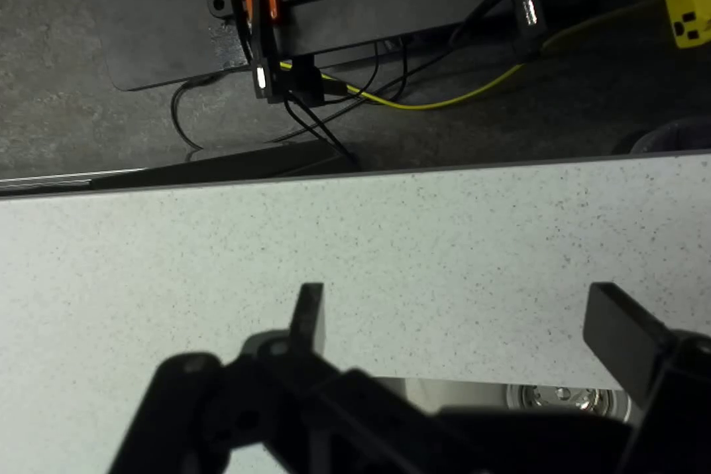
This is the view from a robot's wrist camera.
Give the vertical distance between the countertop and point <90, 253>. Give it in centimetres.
It's 0.0 centimetres up.

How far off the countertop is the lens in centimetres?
The camera is at 31.9 centimetres.

